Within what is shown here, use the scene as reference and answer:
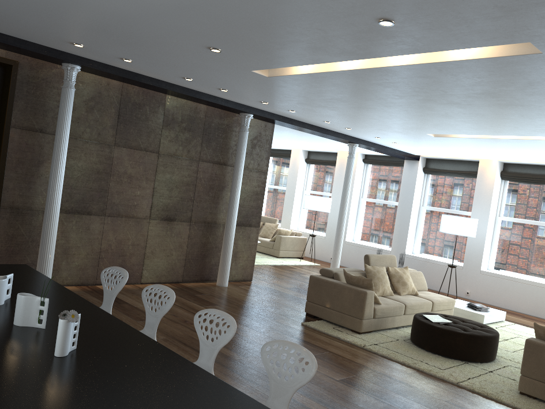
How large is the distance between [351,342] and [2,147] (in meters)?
4.86

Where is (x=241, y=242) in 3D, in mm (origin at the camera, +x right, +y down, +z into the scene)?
(-543, 676, 9084)

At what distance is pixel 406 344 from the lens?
6.46 metres

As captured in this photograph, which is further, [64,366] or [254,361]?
[254,361]

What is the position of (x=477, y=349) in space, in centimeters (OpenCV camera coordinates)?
(243, 171, 604)

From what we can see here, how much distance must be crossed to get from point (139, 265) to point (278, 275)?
351 centimetres

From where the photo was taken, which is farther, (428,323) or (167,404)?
(428,323)

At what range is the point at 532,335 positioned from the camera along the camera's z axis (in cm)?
811

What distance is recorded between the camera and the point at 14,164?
20.8 feet

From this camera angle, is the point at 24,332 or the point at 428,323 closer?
the point at 24,332

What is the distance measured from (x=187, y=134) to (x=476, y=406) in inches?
216

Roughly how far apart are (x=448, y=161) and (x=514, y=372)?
22.1 feet

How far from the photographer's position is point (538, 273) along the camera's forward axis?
1028 centimetres

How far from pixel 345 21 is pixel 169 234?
5125 mm

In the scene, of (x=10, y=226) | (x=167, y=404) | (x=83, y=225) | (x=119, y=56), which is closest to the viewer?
(x=167, y=404)

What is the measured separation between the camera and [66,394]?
7.01 feet

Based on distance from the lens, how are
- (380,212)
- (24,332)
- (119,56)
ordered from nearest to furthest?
(24,332) < (119,56) < (380,212)

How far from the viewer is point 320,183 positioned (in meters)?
14.7

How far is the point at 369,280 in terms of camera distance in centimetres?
668

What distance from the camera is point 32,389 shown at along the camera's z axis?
7.00 ft

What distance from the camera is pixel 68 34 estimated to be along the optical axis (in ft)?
17.4

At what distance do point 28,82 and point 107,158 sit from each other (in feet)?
4.56

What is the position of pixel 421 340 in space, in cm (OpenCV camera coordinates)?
(185, 169, 633)
